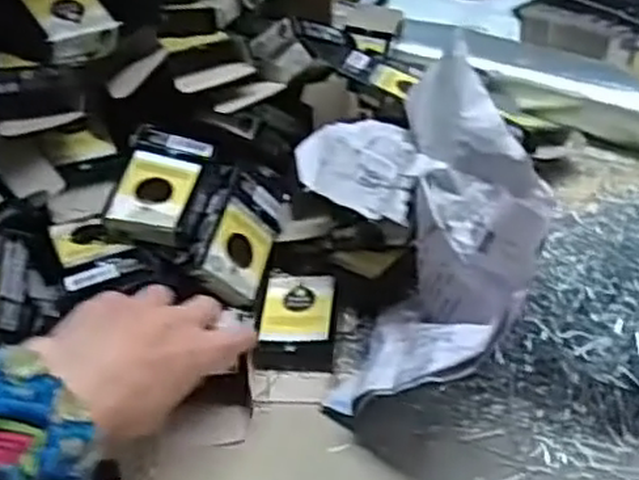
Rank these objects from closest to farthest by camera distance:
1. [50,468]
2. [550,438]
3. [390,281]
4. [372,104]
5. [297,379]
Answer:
[50,468] < [550,438] < [297,379] < [390,281] < [372,104]

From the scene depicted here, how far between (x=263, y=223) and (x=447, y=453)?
0.725 feet

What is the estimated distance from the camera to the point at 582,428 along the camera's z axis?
0.469m

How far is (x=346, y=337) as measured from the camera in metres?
0.544

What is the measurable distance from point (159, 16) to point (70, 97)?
0.092m

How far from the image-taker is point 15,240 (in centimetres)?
51.1

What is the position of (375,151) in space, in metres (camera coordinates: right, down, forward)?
(0.037, -0.058, 0.522)

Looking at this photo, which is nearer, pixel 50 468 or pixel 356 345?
pixel 50 468

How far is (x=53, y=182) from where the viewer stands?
0.568 m

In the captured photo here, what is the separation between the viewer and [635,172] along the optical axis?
0.702 metres

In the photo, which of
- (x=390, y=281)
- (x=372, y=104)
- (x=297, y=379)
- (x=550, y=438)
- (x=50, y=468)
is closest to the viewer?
(x=50, y=468)

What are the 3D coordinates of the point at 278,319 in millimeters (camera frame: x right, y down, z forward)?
(-27, 53, 542)

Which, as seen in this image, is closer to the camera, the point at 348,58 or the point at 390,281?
the point at 390,281

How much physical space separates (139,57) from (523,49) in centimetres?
39.8

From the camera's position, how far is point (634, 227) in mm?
464

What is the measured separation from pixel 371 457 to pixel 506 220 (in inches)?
6.36

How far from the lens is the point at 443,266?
470mm

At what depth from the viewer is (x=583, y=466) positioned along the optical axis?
448mm

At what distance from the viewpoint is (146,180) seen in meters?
0.558

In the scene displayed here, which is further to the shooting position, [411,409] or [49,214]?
[49,214]

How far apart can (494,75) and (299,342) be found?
0.373m

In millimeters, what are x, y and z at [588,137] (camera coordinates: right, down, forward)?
(253, -97, 730)

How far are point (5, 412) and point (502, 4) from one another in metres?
0.876
